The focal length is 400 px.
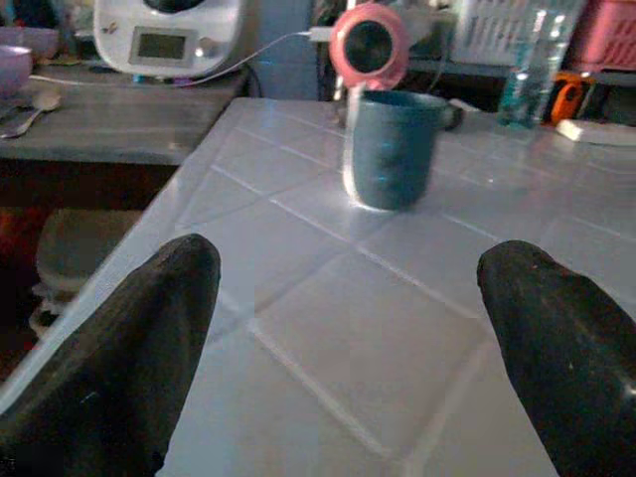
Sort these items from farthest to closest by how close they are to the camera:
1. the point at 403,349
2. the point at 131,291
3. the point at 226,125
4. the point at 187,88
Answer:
the point at 187,88 > the point at 226,125 > the point at 403,349 > the point at 131,291

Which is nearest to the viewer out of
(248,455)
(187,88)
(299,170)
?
(248,455)

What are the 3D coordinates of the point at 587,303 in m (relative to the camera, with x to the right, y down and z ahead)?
(0.047, 0.012, 0.069)

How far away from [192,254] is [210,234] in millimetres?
213

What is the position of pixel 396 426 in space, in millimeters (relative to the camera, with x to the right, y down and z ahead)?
(30, 76, 156)

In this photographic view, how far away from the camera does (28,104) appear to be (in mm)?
598

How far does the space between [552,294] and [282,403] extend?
0.123 m

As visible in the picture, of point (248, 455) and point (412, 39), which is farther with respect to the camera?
point (412, 39)

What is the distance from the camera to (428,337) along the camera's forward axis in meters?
0.202

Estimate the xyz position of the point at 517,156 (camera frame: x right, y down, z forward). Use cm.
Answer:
(25.4, -9.7, 51.0)

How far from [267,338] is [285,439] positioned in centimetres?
5.7

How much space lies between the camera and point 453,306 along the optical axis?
8.81 inches

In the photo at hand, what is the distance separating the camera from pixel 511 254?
3.56 inches

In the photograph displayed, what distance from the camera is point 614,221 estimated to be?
1.107 feet

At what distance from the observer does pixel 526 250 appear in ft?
0.293

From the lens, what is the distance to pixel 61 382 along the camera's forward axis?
0.056 metres

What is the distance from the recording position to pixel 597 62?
682mm

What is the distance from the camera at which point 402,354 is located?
191mm

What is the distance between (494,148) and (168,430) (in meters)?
0.558

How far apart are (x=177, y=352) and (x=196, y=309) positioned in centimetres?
1.1

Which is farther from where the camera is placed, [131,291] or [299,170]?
[299,170]

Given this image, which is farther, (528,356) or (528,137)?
(528,137)

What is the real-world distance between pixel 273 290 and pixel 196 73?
63.6 centimetres
